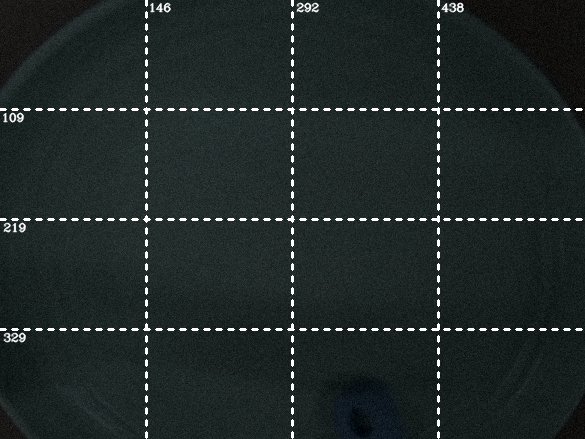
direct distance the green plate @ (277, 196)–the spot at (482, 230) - 66 mm.
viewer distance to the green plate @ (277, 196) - 197 mm.
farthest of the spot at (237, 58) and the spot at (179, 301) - The spot at (179, 301).
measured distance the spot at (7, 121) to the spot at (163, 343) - 87 mm.
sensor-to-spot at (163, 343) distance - 219 mm.
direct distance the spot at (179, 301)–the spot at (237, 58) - 83 mm.
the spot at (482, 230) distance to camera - 195 mm.
